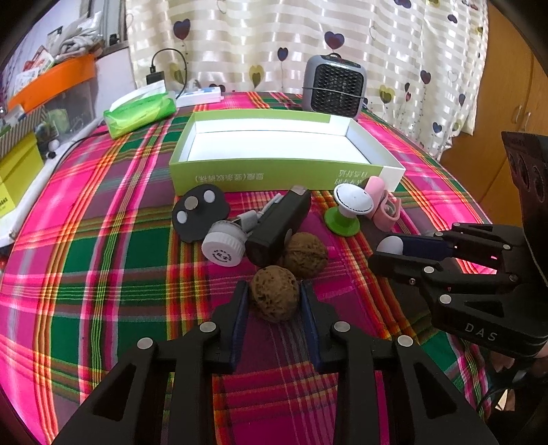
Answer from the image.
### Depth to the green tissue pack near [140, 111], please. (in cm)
Roughly 27.6 cm from the viewpoint.

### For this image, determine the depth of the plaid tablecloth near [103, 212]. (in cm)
15.9 cm or so.

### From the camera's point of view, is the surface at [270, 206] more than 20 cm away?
no

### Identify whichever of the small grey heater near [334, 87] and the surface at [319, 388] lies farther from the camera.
The small grey heater near [334, 87] is more distant.

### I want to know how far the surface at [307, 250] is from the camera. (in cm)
Somewhere near 12.7 cm.

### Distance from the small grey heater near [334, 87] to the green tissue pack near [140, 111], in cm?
Straight line: 35.2 cm.

